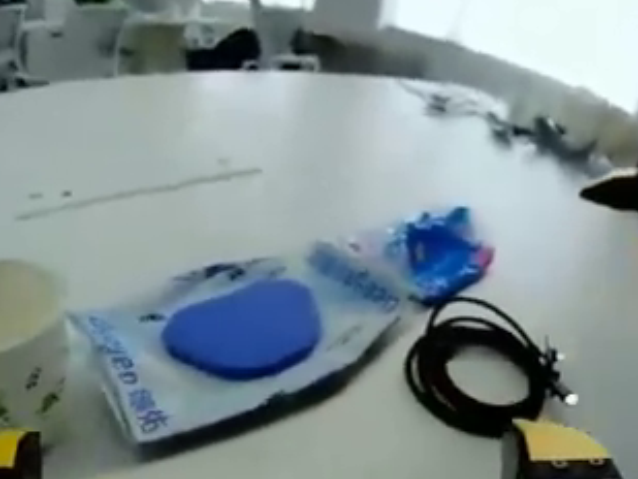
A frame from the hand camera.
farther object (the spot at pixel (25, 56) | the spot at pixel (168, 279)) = spot at pixel (25, 56)
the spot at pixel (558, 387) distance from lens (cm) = 27
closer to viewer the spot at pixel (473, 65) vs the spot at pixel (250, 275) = spot at pixel (250, 275)
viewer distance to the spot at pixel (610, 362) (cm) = 32
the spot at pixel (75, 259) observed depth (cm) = 31
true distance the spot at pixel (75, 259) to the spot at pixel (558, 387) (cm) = 38
